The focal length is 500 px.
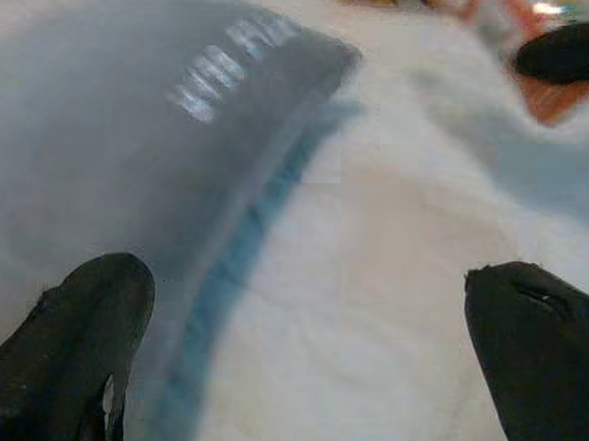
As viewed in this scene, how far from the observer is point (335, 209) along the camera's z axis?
380 millimetres

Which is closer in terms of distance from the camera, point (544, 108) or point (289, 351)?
point (544, 108)

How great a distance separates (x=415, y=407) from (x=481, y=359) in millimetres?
220

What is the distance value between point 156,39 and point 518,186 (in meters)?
0.269

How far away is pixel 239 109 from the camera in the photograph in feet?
0.978

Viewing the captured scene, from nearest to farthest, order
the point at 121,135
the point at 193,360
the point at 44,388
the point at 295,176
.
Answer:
the point at 44,388
the point at 121,135
the point at 193,360
the point at 295,176

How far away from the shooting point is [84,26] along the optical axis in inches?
12.18

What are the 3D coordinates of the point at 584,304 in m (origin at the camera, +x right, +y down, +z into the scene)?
(0.044, 0.013, 0.080)

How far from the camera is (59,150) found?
0.238 m

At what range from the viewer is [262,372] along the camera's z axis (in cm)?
30.6

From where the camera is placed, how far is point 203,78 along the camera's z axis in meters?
0.293

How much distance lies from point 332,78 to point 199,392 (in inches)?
9.56

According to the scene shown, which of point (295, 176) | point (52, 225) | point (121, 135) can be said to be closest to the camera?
point (52, 225)

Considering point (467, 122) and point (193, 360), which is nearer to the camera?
point (193, 360)

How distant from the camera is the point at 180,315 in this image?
255mm

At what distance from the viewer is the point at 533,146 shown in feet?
1.320

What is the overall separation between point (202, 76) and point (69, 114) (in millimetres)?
78

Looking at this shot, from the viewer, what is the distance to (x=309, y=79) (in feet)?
1.183

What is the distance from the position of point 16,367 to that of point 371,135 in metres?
0.390

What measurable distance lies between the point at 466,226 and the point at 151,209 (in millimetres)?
224

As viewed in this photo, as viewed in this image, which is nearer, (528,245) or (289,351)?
(289,351)

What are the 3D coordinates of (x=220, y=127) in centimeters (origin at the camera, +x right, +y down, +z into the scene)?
(-4.1, -5.2, 28.3)

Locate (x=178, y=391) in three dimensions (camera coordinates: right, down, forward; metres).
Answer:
(-0.070, 0.103, 0.298)
